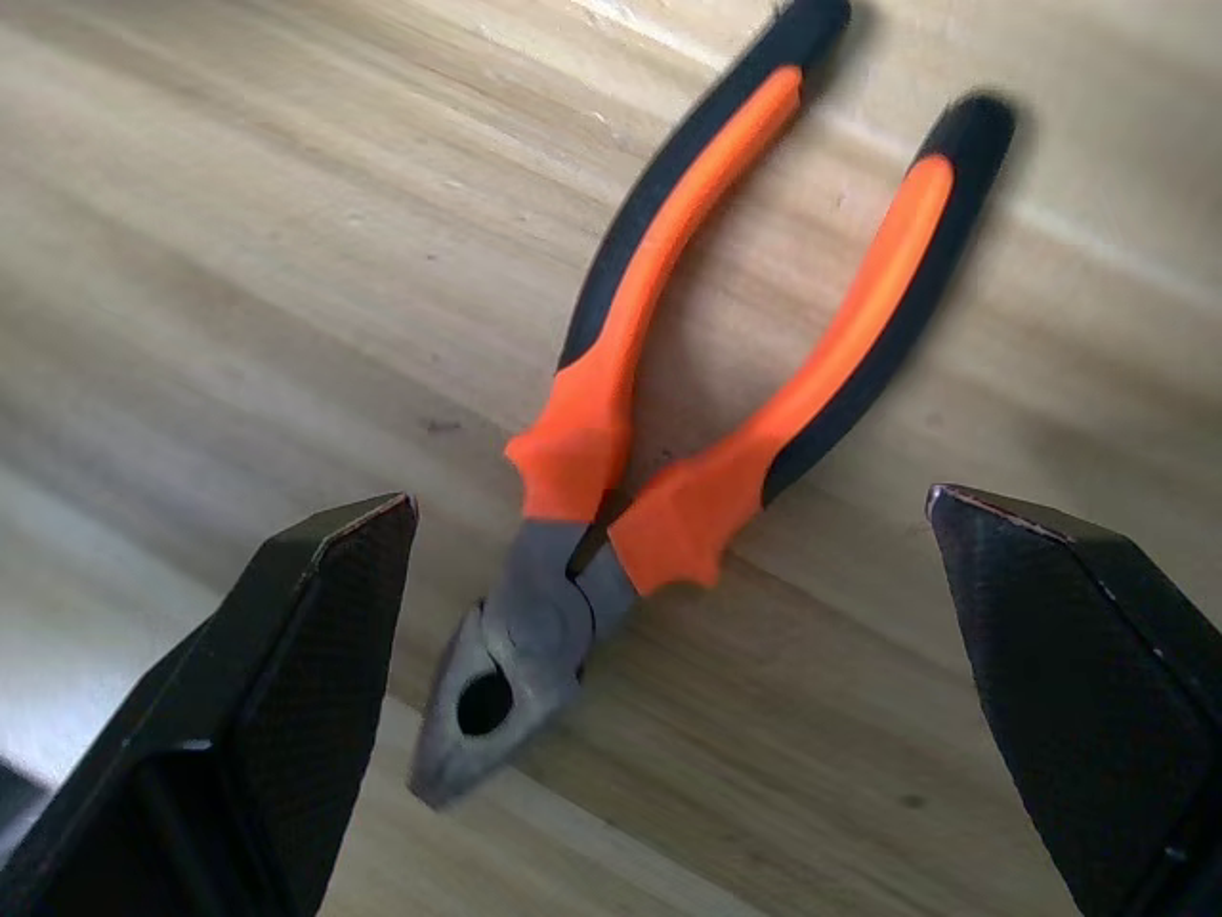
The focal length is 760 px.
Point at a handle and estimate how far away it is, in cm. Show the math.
Position in the image: (673, 535)
Edge pixels: (639, 591), (1013, 127)
Apparent size = √((1013 - 639)² + (591 - 127)²) = 596 px
Actual size ≈ 9.5 cm
Distance from the camera = focal length · actual size / apparent size = 760 · 9.5 / 596 = 12.1 cm
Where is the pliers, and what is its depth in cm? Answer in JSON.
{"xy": [510, 667], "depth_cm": 11.9}
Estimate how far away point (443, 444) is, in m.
0.139
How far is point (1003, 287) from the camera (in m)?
0.130
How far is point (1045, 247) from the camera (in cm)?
13.0
